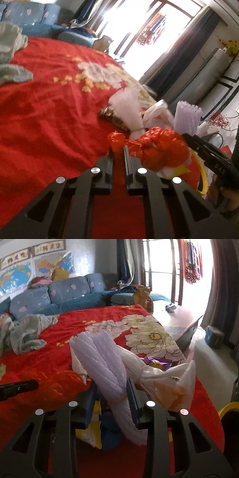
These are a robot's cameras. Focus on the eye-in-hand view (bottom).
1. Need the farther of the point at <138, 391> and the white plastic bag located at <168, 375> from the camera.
the white plastic bag located at <168, 375>
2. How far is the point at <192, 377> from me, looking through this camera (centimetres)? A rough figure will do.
11 cm
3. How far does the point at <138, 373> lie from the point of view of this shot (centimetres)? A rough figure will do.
16 cm
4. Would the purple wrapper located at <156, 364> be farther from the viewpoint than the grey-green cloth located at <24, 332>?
no
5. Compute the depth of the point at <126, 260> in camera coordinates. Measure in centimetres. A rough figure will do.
189 cm
